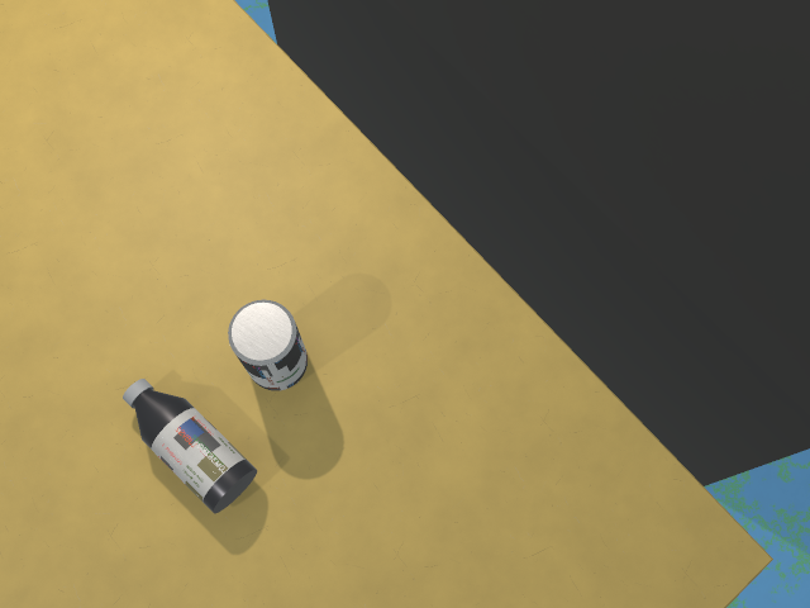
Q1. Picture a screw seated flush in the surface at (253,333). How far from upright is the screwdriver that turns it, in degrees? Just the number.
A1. 0

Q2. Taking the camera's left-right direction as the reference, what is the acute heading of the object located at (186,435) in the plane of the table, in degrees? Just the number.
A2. 43

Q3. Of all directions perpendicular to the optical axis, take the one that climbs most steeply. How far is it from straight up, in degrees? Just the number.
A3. 72

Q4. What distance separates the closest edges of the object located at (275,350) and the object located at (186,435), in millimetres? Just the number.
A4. 63

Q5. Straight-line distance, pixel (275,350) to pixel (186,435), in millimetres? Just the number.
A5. 133

